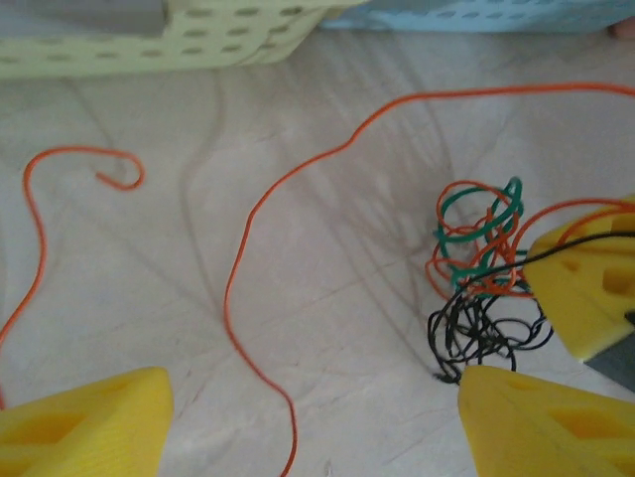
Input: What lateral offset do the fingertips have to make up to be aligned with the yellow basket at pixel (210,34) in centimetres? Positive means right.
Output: -3
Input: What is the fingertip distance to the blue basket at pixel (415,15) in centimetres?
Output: 17
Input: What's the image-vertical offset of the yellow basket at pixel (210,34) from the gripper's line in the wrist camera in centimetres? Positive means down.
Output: -8
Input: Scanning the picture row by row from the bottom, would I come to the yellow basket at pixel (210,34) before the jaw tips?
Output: no
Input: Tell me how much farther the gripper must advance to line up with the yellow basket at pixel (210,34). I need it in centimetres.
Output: 8
